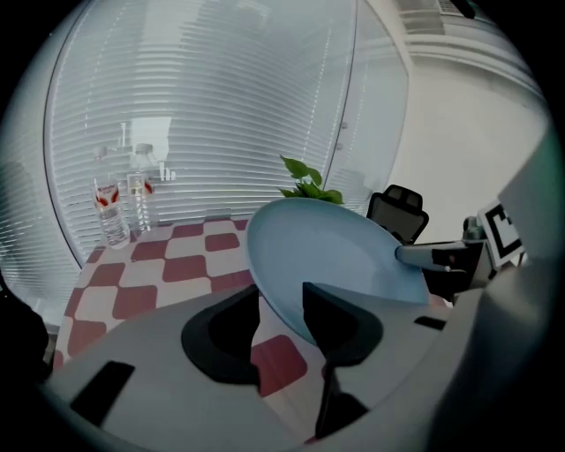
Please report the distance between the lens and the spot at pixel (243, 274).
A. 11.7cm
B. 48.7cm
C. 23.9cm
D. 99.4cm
C
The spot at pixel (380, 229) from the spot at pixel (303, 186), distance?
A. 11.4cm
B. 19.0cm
B
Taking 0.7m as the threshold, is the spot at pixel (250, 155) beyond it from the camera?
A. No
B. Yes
A
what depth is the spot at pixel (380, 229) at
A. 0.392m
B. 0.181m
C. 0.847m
B
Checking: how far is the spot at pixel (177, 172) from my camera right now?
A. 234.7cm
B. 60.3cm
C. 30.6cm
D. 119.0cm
C
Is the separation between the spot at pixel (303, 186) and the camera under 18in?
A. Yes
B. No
A
